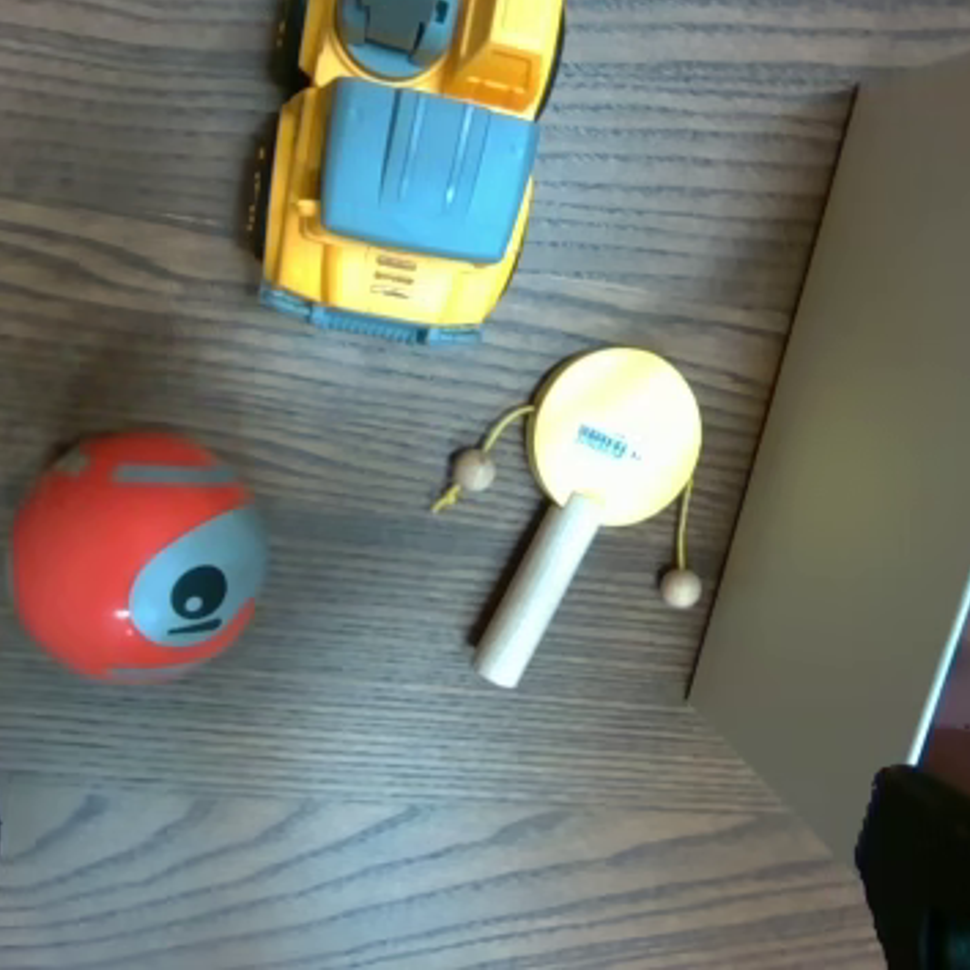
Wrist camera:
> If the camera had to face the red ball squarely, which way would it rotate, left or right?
Left
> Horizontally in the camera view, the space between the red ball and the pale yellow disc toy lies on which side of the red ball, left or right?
Right
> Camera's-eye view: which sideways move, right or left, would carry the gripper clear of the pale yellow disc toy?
Left
